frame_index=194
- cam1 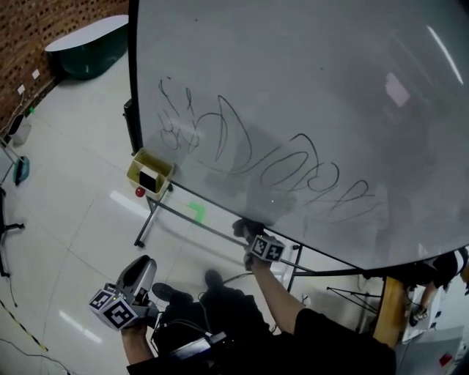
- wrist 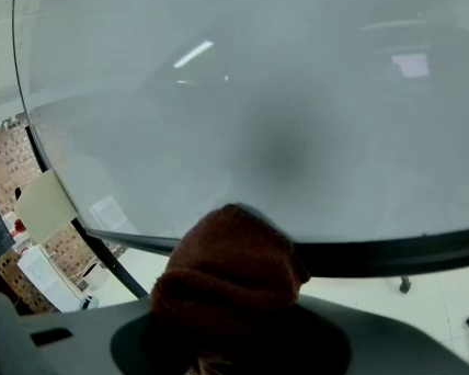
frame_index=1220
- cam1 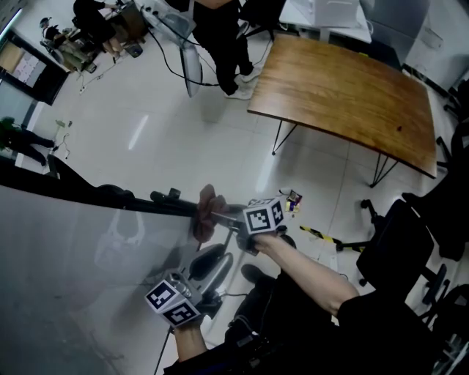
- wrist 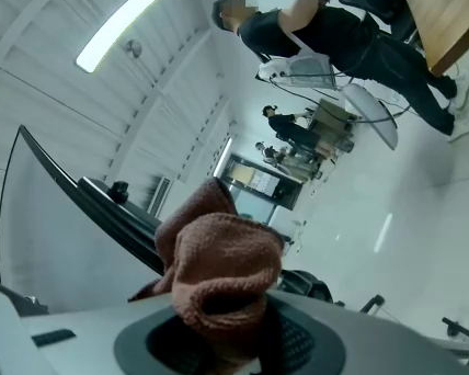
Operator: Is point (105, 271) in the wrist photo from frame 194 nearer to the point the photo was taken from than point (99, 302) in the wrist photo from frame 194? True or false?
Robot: False.
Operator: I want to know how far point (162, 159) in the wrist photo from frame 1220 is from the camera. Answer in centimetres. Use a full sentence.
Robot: The range from the camera to point (162, 159) in the wrist photo from frame 1220 is 272 centimetres.
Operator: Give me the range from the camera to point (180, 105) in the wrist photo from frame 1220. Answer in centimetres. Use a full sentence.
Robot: Point (180, 105) in the wrist photo from frame 1220 is at a depth of 256 centimetres.
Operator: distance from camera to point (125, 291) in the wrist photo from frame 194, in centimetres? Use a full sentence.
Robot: Point (125, 291) in the wrist photo from frame 194 lies at roughly 136 centimetres from the camera.
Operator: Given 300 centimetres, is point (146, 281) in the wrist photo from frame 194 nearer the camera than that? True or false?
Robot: True.
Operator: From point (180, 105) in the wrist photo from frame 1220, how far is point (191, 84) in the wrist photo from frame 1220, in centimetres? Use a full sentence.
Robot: The straight-line distance between point (180, 105) in the wrist photo from frame 1220 and point (191, 84) in the wrist photo from frame 1220 is 40 centimetres.
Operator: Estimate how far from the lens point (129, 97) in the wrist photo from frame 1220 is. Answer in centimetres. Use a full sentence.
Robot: Point (129, 97) in the wrist photo from frame 1220 sits 164 centimetres from the camera.
